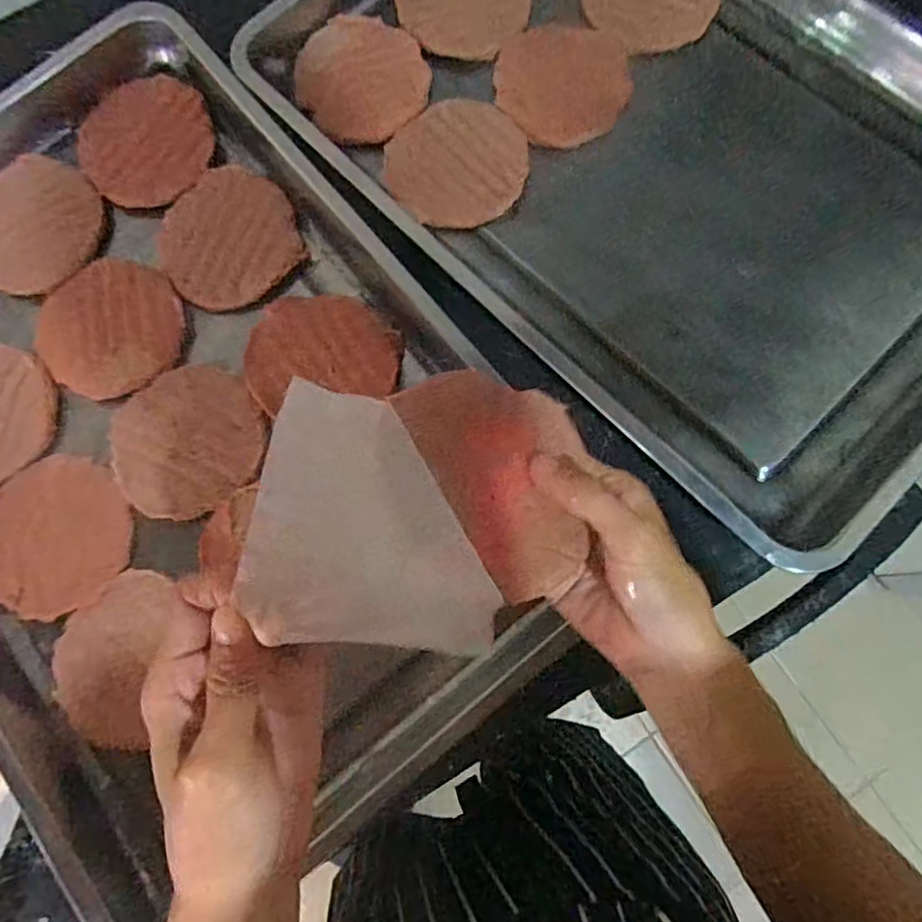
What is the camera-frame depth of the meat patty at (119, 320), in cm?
47.5
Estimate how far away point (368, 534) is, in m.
0.26
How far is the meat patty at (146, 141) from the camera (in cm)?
50.0
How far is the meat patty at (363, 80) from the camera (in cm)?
51.2
